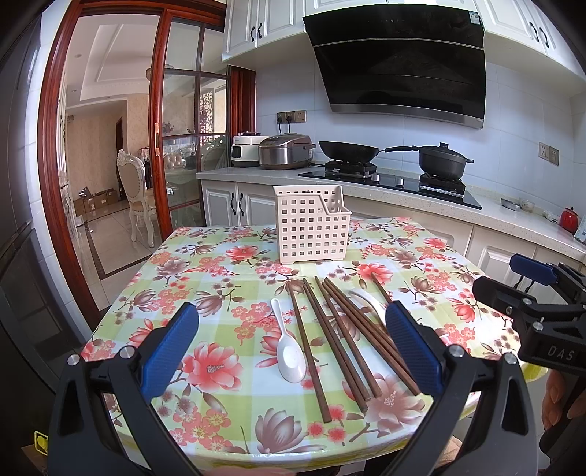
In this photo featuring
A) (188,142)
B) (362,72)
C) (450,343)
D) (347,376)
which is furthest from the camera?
(188,142)

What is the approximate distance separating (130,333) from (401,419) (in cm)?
38.3

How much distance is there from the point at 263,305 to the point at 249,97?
5.869 feet

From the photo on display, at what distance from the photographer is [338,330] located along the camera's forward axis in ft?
0.974

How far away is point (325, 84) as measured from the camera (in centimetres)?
106.8

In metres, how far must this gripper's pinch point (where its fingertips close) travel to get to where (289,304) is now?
0.229

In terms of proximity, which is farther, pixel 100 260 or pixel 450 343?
pixel 100 260

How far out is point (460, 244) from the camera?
2.081 ft

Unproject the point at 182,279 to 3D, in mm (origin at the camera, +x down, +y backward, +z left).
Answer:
(77, -406, 217)

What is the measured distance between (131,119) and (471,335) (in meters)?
5.532

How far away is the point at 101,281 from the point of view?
150.4cm

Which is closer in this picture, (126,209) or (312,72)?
(312,72)

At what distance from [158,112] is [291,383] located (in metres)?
1.542

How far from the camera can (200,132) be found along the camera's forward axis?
145.6cm

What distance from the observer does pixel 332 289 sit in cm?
37.9

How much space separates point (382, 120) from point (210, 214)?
4.080 ft

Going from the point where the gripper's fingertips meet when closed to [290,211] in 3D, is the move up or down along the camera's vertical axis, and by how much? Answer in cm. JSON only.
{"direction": "up", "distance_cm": 8.9}

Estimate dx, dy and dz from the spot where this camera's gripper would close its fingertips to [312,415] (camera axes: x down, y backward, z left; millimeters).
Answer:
(145, -51, -21)

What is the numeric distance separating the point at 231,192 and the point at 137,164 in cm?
142.1

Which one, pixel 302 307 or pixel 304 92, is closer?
pixel 302 307

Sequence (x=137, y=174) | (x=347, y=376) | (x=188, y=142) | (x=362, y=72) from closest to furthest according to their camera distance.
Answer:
1. (x=347, y=376)
2. (x=362, y=72)
3. (x=188, y=142)
4. (x=137, y=174)

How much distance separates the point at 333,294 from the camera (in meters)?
0.366

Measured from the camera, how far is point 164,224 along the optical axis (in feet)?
4.484

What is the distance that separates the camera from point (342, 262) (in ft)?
1.544

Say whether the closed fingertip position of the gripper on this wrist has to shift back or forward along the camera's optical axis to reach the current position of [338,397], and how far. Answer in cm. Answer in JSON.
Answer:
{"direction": "forward", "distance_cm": 7.0}

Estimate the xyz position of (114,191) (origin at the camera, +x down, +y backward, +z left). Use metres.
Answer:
(-1.213, -4.175, 4.366)

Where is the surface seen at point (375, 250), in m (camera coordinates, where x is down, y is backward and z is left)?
(0.024, -0.518, -0.199)
